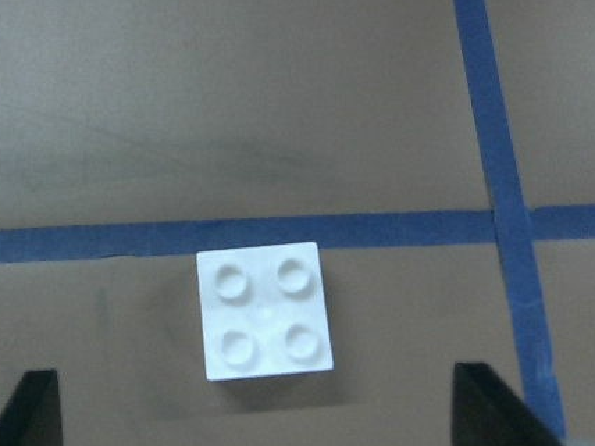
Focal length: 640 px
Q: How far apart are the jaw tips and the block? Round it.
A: Around 2 centimetres
